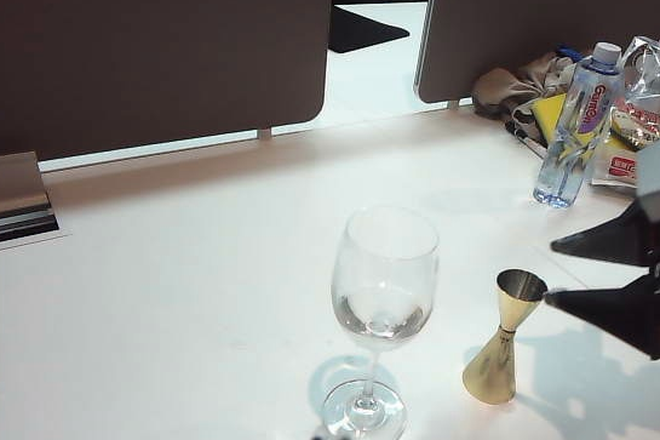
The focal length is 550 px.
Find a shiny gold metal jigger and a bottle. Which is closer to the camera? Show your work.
Shiny gold metal jigger: pixel (489, 375), depth ≈ 51.6 cm
Bottle: pixel (597, 81), depth ≈ 71.7 cm
Compare the depths: 51.6 < 71.7
Closer: shiny gold metal jigger
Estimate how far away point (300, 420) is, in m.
0.482
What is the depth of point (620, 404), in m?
0.540
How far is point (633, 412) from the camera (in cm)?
53.4
